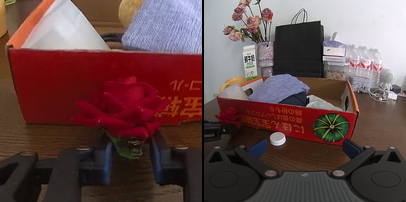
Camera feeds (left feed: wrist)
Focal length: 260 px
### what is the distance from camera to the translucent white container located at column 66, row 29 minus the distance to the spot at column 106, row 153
71 mm.

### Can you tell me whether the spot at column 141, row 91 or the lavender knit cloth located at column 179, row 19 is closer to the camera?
The spot at column 141, row 91.

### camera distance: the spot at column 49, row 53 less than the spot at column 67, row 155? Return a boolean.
False

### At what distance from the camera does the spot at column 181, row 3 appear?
227 mm.

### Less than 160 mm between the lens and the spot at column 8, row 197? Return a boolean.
True

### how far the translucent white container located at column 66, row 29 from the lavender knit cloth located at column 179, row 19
101 mm.

